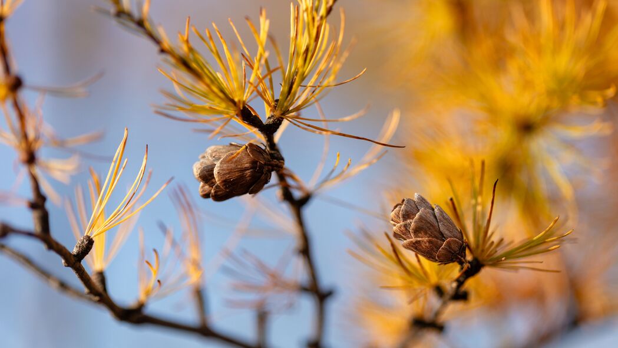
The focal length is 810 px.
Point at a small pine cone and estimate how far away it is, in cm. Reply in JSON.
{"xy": [234, 170], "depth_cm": 17.9}
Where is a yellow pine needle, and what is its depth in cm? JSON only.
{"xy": [109, 189], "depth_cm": 18.9}
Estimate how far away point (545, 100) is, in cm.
27.7
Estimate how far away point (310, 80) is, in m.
0.190
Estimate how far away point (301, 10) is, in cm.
18.4
